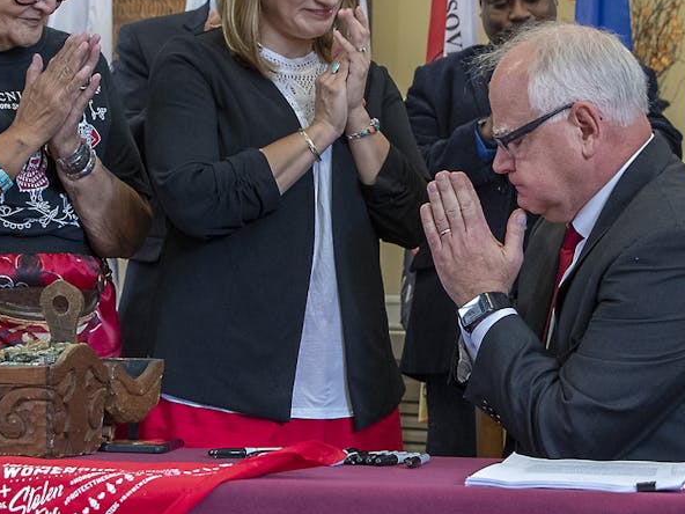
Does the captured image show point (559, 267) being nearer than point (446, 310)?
Yes

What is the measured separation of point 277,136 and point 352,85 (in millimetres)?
181

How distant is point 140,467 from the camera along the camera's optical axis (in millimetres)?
1650

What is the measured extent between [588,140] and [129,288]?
1051mm

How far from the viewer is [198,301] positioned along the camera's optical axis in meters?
2.50

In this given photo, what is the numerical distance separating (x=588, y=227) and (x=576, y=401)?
1.33 ft

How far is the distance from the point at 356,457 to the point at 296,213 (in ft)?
2.82

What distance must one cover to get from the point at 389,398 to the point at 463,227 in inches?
22.7

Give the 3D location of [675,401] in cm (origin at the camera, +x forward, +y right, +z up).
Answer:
(192, 46, -20)

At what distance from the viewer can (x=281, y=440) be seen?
7.97 ft

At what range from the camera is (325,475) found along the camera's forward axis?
1.61 meters

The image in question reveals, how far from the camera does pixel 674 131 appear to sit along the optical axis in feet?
10.9

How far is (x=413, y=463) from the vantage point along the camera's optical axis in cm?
173

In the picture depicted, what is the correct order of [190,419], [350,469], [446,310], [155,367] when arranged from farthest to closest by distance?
1. [446,310]
2. [190,419]
3. [155,367]
4. [350,469]

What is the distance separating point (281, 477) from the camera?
62.0 inches

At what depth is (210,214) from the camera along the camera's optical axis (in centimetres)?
244

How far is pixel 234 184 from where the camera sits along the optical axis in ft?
7.96

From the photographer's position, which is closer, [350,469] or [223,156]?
[350,469]

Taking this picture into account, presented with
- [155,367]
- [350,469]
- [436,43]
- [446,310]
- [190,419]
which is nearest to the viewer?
[350,469]

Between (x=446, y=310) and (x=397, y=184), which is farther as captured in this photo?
(x=446, y=310)

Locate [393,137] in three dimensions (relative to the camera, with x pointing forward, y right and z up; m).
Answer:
(2.77, 0.10, 0.24)

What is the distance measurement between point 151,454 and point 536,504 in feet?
1.99

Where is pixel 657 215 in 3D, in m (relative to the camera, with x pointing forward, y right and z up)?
(2.00, 0.46, 0.06)
